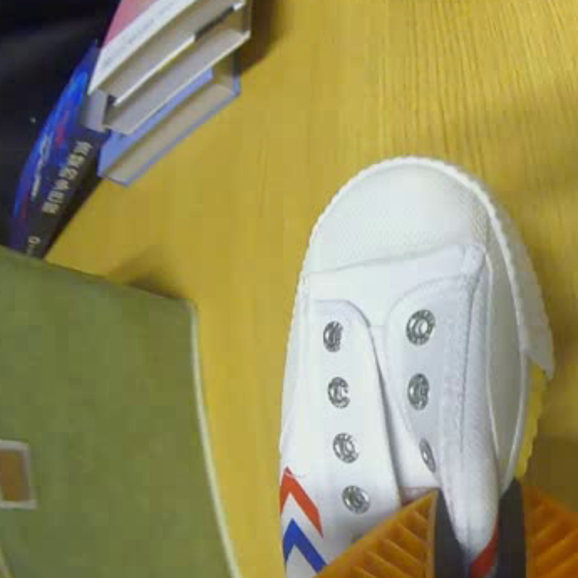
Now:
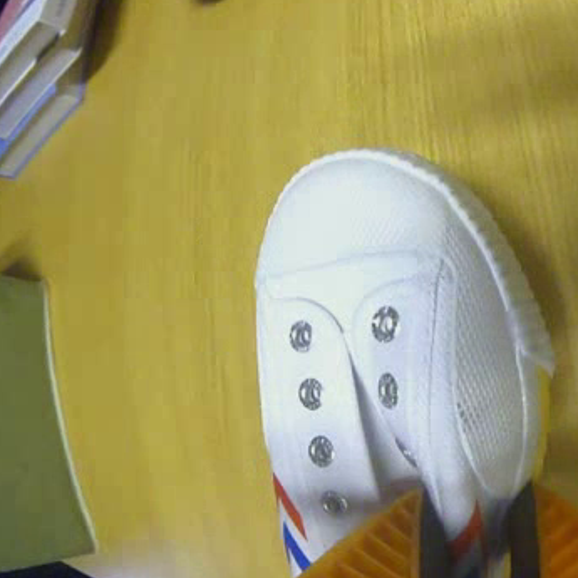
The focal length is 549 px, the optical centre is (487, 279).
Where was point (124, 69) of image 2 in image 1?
[300, 61]
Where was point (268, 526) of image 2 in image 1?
out of view
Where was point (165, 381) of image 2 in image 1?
hidden
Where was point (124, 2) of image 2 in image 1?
out of view
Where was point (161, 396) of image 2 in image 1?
hidden
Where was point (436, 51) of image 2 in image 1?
out of view
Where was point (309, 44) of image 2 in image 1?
out of view
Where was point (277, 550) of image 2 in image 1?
out of view
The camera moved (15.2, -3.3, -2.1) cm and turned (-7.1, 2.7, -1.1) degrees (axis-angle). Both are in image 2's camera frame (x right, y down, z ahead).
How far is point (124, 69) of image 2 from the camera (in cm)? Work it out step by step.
Match in image 1: (300, 61)
Lens distortion: too large to triangulate
Estimated depth ≈ 35.4 cm
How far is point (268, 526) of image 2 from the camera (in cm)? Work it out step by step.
Match in image 1: out of view, so can't triangulate
Estimated depth ≈ 24.7 cm
